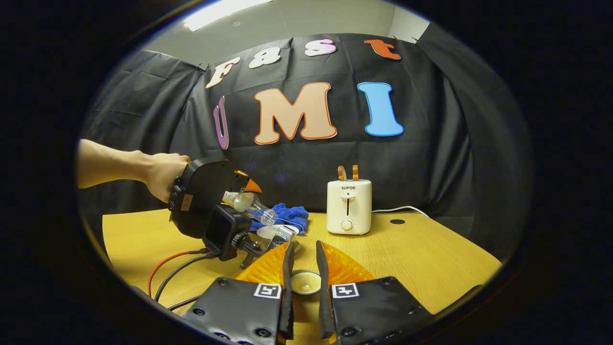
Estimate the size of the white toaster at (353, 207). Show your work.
Physical size: about 12.4 cm
Edge pixels: (326, 207), (371, 207)
Apparent size = 371 - 326 = 45 px
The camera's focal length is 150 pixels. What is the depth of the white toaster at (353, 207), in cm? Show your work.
Depth = focal length * physical size / apparent size = 150 * 12.4 / 45 = 41.3 cm
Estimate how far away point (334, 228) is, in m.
0.406
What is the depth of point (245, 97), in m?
0.694
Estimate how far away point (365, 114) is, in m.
0.559
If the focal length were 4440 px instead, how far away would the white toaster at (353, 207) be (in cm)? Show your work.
Depth = focal length * physical size / apparent size = 4440 * 12.4 / 45 = 1223.5 cm
